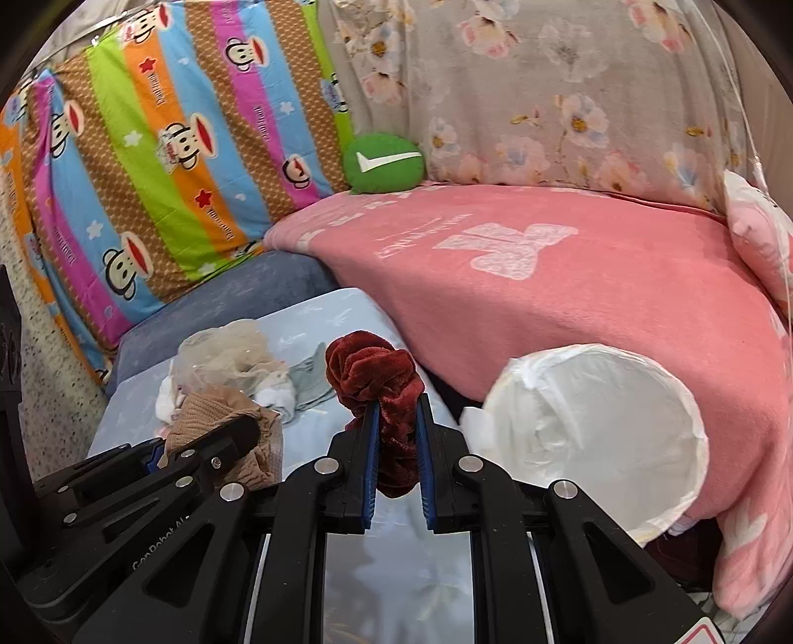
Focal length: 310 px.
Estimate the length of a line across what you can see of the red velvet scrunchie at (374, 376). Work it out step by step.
Real size ≈ 7.0 cm
Edges: (356, 331), (415, 484)
Apparent size = sqrt((415 - 356)^2 + (484 - 331)^2) = 164 px
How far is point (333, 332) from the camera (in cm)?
49.1
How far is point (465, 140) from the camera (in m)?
0.963
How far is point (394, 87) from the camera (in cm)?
95.6
